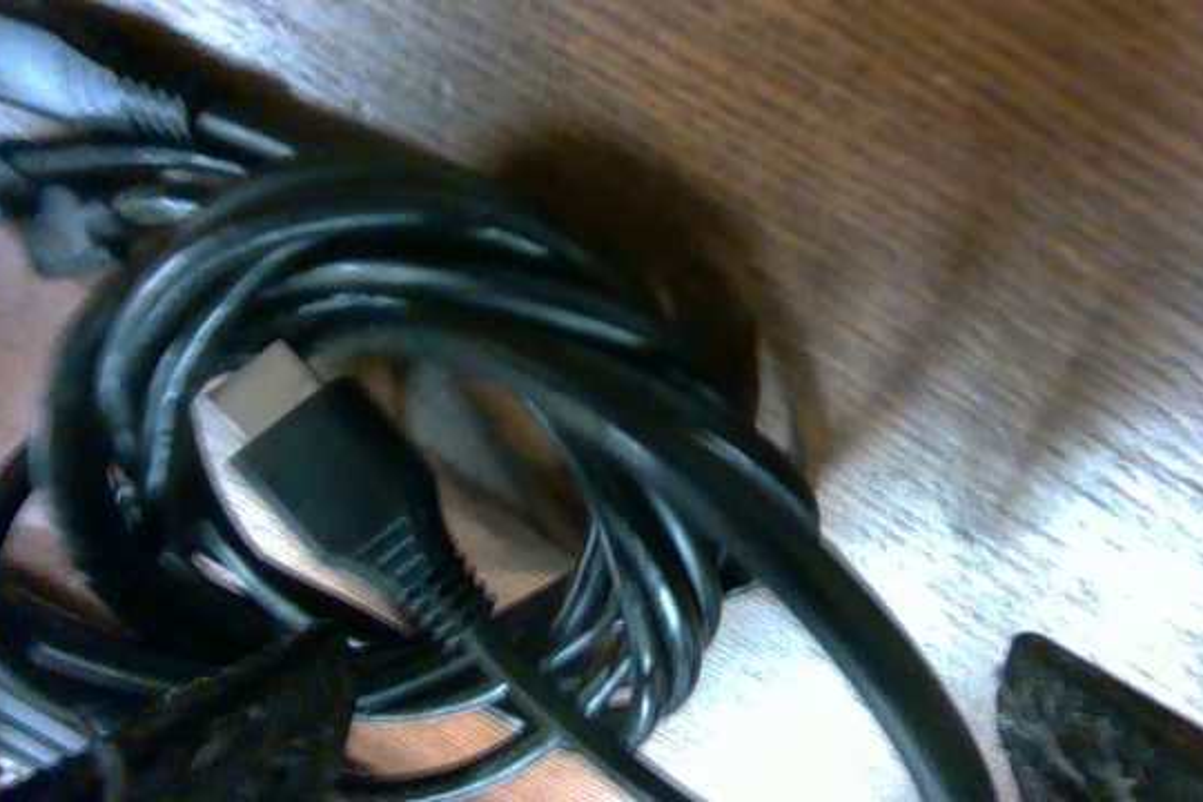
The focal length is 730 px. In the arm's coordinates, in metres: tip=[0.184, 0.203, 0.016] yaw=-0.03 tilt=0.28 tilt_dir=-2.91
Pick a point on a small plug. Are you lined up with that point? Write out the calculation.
Small plug: at (38, 76)
Where the gripper would land: (697, 625)
Error right in the picture ≈ -0.108 m
Error up in the picture ≈ 0.067 m
Picture right, in the arm's axes = (cos(yaw), sin(yaw)) = (cos(-0.03), sin(-0.03)) = (1.000, -0.030)
Picture up, in the arm's axes = (-sin(yaw), cos(yaw)) = (0.030, 1.000)
Move = error right × picture right + error up × picture up = -0.108 × (1.000, -0.030) + 0.067 × (0.030, 1.000) = (-0.106, 0.070) m
New position = tip + move = (0.184, 0.203) + (-0.106, 0.070) = (0.078, 0.273) m
Length of the move = √((-0.106)² + 0.070²) = 0.127 m
Lined up (within 0.02 m)? 0.127 ≥ 0.02, so no
